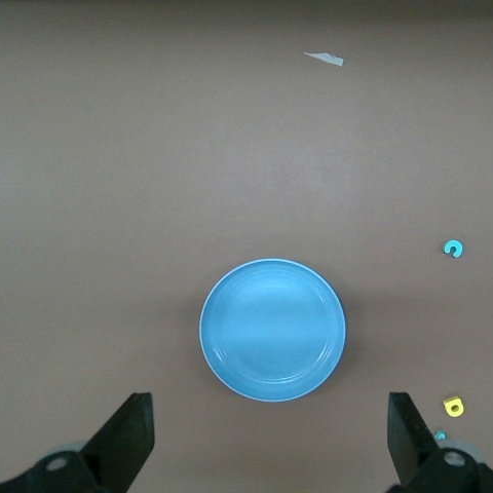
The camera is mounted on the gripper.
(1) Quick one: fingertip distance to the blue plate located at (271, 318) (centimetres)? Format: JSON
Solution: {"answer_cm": 39.4}
